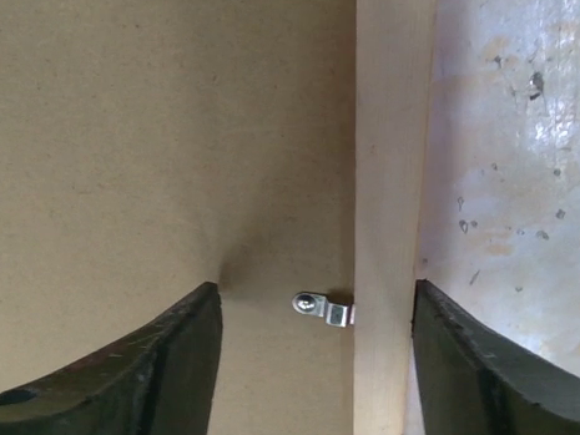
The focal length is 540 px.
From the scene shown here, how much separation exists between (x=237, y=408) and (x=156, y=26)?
0.129 m

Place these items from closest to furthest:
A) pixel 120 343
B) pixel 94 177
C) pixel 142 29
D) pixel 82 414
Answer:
1. pixel 82 414
2. pixel 120 343
3. pixel 142 29
4. pixel 94 177

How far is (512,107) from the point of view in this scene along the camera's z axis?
125mm

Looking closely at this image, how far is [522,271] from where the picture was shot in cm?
14.7

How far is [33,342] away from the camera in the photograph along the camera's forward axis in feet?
0.631

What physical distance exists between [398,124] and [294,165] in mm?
30

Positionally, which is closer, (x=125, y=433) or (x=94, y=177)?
(x=125, y=433)

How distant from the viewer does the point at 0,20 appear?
0.137m

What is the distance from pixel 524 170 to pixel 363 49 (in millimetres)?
51

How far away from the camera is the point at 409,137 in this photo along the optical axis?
0.127m

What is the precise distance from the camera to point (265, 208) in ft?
0.491

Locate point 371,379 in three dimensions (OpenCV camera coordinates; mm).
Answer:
(25, 50, 165)

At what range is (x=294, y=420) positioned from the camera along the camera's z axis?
7.43 inches

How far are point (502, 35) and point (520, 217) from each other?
48 mm

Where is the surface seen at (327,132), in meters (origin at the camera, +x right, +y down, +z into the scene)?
(0.010, -0.021, 0.136)

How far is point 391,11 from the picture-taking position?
0.114m

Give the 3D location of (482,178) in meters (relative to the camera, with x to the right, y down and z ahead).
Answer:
(0.049, -0.010, 0.135)

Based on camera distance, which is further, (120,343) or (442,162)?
(442,162)

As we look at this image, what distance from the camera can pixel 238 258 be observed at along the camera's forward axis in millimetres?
159

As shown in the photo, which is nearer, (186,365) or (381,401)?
(186,365)

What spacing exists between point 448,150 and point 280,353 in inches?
3.35

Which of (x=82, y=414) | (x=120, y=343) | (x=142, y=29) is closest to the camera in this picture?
(x=82, y=414)

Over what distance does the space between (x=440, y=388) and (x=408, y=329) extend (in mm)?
46
